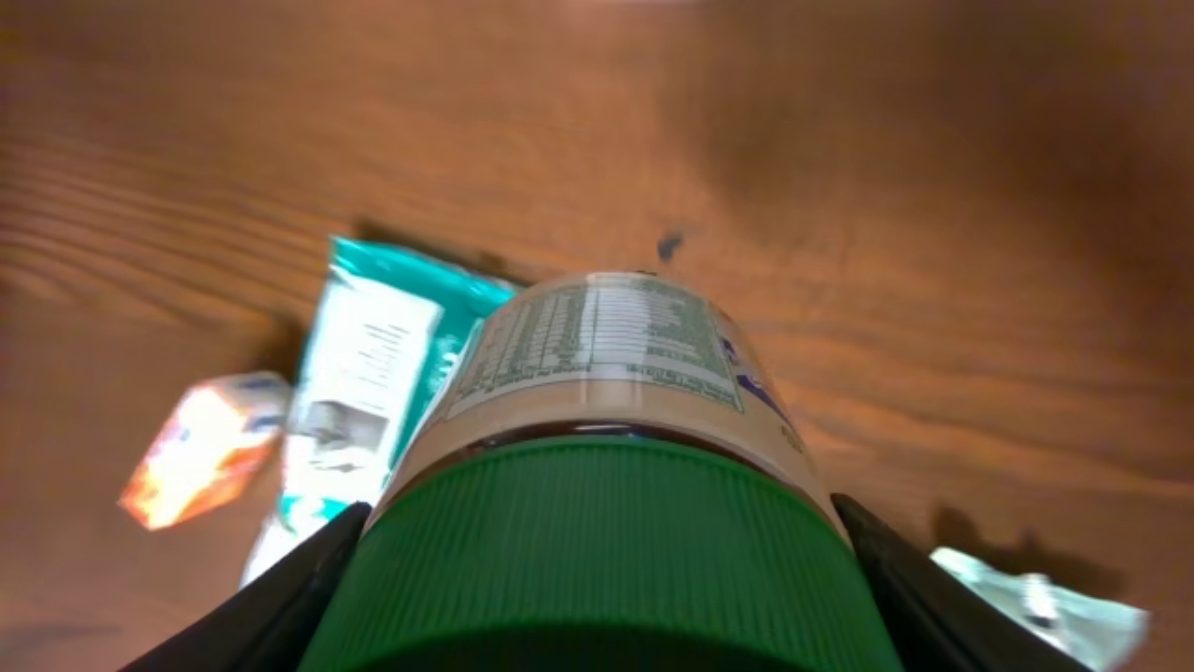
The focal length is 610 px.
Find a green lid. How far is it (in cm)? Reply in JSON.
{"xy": [594, 551], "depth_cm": 5.5}
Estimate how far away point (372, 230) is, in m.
0.323
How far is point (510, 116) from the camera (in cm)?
31.1
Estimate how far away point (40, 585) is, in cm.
35.7
